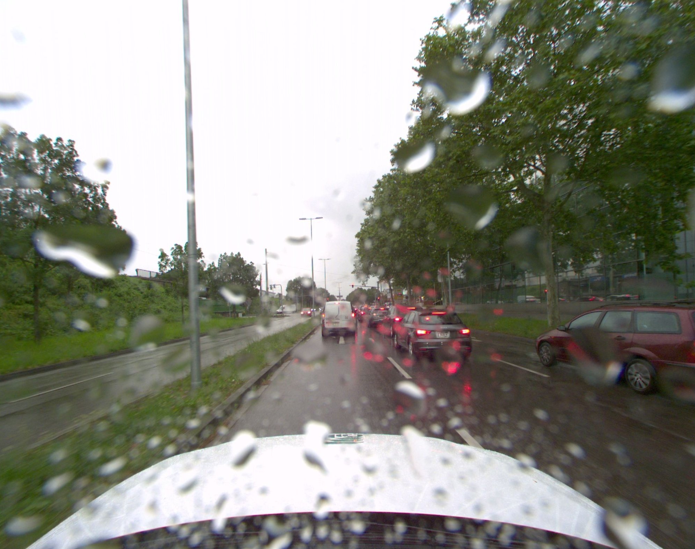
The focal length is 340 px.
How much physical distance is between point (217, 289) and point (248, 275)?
4.86 m

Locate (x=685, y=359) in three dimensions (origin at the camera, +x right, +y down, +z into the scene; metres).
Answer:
(4.92, 1.25, 5.15)

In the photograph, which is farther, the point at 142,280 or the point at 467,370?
the point at 142,280

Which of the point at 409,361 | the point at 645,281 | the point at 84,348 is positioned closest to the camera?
the point at 409,361

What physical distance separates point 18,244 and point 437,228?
18.3m

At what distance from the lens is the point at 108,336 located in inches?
710

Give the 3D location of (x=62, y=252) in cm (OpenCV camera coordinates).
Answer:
(-1354, -101, 1556)

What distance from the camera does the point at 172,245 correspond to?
28590 mm

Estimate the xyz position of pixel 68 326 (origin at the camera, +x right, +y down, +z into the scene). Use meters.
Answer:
(-16.36, 2.99, 18.81)

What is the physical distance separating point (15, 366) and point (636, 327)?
16.0 m

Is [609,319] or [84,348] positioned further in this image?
[84,348]

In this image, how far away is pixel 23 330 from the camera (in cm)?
1704

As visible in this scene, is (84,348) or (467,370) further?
(84,348)

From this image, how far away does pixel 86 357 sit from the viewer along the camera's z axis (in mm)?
12201

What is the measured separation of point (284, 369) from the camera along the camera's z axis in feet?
26.5

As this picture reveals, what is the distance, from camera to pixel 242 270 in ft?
140

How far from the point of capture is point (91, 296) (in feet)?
88.0

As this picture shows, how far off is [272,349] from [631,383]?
8.17 meters

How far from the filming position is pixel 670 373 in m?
5.33

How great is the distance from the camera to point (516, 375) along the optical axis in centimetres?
722

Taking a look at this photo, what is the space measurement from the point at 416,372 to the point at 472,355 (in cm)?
243

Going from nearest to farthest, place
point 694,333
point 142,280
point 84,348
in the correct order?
point 694,333
point 84,348
point 142,280

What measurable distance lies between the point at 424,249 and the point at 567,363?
2715 centimetres
